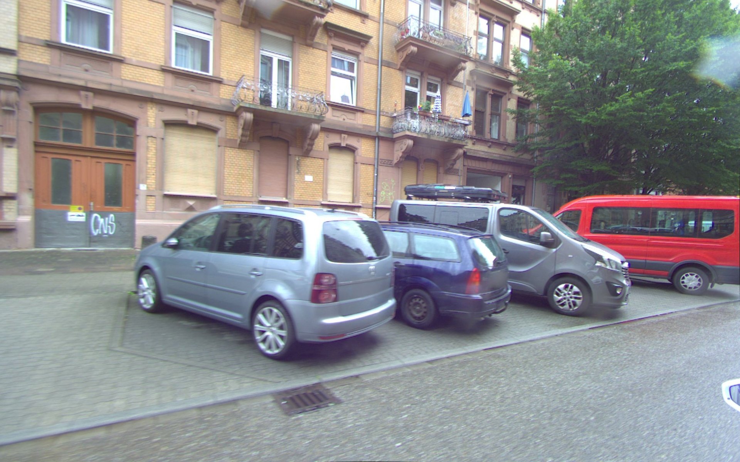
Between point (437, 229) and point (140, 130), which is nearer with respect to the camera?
point (437, 229)

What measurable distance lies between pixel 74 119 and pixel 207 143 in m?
4.54

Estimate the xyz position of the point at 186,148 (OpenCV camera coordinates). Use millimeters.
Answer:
(-6103, -2680, 12430)

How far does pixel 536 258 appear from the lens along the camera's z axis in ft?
23.5

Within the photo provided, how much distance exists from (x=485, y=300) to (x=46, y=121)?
15.0m

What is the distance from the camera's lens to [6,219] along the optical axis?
9923 millimetres

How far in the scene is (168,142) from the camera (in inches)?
477

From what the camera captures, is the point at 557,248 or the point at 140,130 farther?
the point at 140,130

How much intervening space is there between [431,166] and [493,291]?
1259 cm

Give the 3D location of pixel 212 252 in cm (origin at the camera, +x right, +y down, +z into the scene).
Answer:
(-200, 22, 474)

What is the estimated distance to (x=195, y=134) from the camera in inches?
492

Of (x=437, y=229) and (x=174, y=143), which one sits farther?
(x=174, y=143)

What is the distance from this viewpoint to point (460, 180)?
18409 millimetres

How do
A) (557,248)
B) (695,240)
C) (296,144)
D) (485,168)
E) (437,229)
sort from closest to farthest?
(437,229) < (557,248) < (695,240) < (296,144) < (485,168)

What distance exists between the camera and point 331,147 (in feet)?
49.4

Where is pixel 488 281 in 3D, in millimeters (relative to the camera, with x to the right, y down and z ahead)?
(1681, 671, 5530)

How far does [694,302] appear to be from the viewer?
8367mm

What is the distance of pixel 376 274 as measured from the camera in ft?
14.9

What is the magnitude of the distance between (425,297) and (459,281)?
550 millimetres

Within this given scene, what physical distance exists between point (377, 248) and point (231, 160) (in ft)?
32.7

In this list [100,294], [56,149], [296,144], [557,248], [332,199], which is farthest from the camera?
[332,199]

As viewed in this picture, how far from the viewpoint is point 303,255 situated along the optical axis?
396 cm

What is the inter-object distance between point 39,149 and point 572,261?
1372 cm
